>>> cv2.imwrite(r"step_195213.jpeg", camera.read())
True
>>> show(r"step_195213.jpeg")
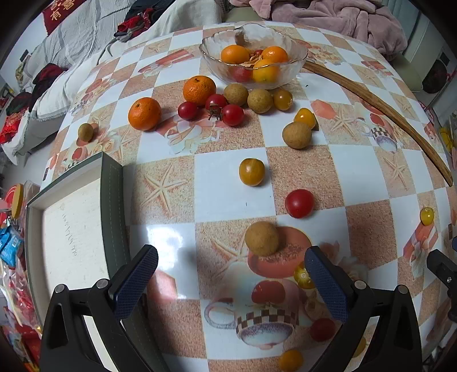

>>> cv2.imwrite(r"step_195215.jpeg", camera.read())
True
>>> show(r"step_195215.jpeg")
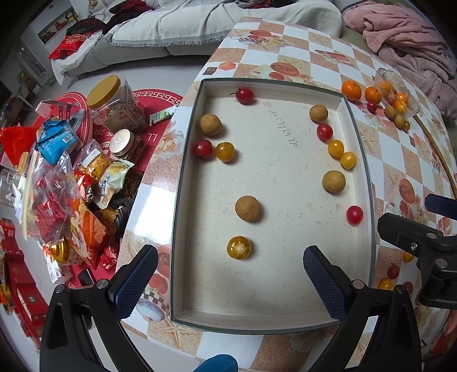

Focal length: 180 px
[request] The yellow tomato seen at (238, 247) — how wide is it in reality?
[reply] 2.3 cm
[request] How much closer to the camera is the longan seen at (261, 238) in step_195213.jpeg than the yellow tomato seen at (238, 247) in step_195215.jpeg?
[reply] 4.2 cm
